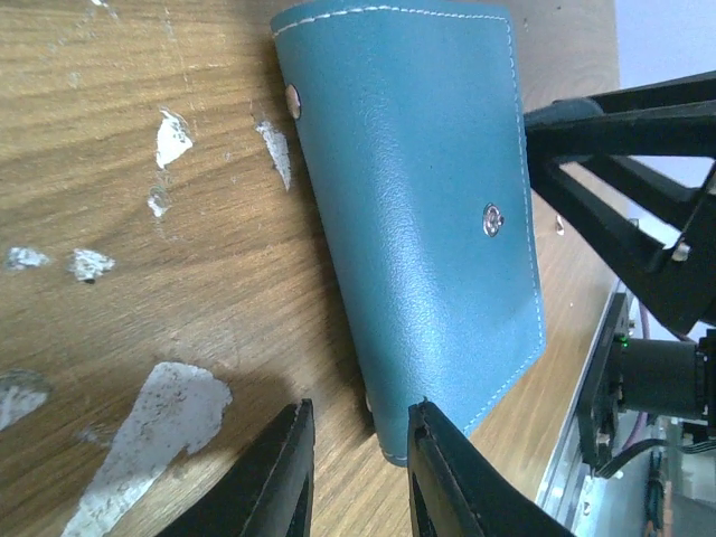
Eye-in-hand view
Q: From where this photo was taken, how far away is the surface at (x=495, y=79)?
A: The camera is 113 mm from the surface at (x=495, y=79).
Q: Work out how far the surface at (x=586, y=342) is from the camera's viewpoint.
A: About 342 mm from the camera.
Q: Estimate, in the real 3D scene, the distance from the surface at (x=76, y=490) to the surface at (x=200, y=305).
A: It comes to 33 mm.
